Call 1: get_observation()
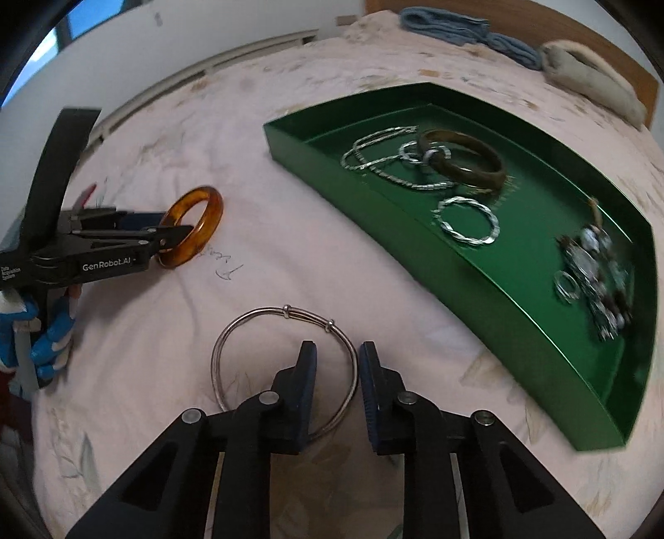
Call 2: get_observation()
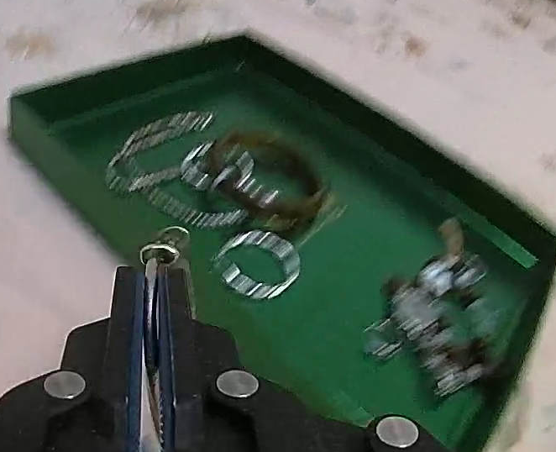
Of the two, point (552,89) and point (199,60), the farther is point (552,89).
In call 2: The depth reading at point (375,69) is 49.4 centimeters.
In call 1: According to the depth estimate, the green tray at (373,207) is 12.0 centimeters from the camera.
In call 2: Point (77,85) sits 29.4 centimeters from the camera.
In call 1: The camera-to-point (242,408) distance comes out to 6.5 centimeters.
